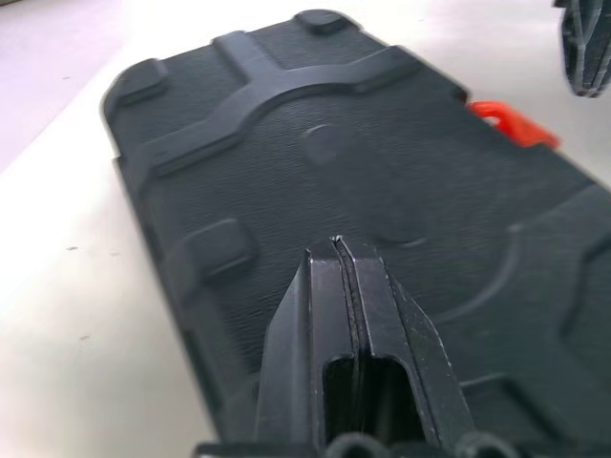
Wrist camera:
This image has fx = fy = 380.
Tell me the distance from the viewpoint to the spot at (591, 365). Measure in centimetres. The spot at (591, 365) lies at roughly 8.7 cm from the camera.
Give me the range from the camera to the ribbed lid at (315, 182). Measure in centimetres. The distance from the camera to the ribbed lid at (315, 182) comes out to 12.1 cm.
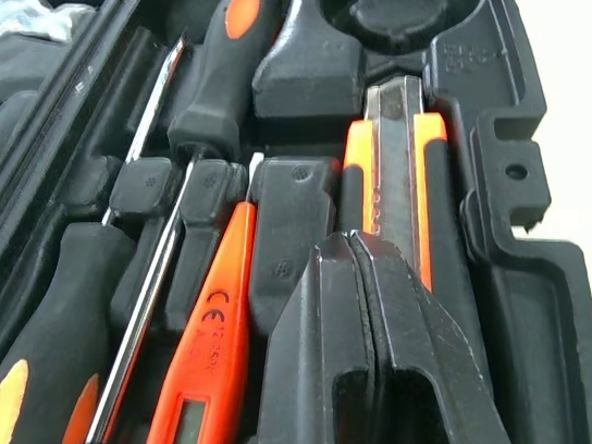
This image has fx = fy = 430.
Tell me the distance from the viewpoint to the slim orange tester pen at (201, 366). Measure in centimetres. The slim orange tester pen at (201, 366) lies at roughly 9.7 cm from the camera.
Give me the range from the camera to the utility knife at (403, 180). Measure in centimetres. The distance from the camera to the utility knife at (403, 180) comes out to 11.5 cm.
